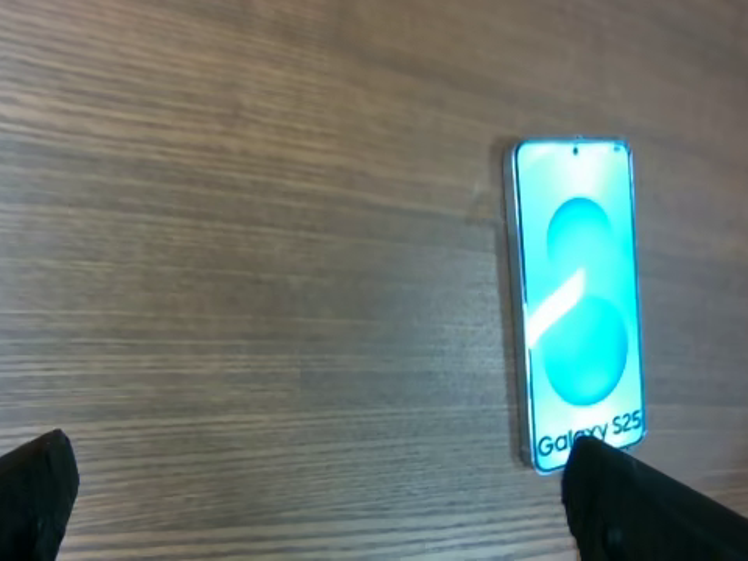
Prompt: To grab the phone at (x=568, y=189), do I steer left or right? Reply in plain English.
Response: Confirmed: right.

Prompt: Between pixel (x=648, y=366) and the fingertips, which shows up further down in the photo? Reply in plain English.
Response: In the photo, the fingertips appear further down.

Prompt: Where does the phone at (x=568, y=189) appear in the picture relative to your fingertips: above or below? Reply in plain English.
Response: The phone at (x=568, y=189) appears above the fingertips in the picture.

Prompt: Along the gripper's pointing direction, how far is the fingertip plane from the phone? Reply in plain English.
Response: It's 5.8 inches.

